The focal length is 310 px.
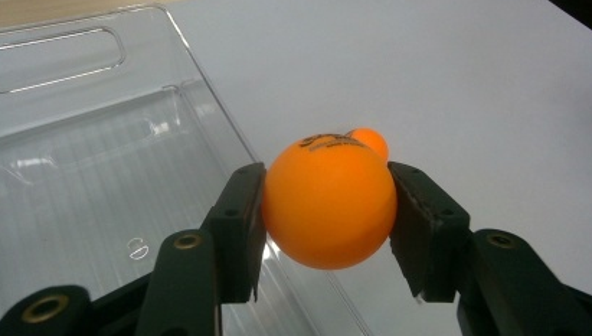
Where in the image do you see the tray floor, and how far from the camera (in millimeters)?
(91, 183), 218 millimeters

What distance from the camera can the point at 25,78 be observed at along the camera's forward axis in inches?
9.87

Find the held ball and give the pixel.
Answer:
[329, 204]

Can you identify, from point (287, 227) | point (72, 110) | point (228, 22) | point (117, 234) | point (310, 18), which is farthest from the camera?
point (310, 18)

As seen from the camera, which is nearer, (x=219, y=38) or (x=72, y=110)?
(x=72, y=110)

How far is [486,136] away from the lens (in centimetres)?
30.8

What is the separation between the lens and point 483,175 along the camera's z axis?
28.3cm

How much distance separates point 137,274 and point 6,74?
0.202 meters

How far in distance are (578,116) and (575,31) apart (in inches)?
6.83

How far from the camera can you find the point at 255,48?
0.312 meters

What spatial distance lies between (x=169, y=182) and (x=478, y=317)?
21.2 centimetres

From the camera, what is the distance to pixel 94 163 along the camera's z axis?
22.5cm

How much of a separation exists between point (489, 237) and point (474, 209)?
0.232 m

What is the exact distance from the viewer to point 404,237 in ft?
0.249

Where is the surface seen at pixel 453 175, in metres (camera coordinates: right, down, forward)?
(0.140, 0.006, 0.277)

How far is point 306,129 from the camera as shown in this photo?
0.900ft

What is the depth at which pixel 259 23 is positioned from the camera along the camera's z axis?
1.083 ft

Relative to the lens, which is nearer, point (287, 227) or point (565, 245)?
point (287, 227)

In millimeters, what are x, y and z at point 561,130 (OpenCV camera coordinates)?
(282, -40, 331)

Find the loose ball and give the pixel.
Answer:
[369,142]
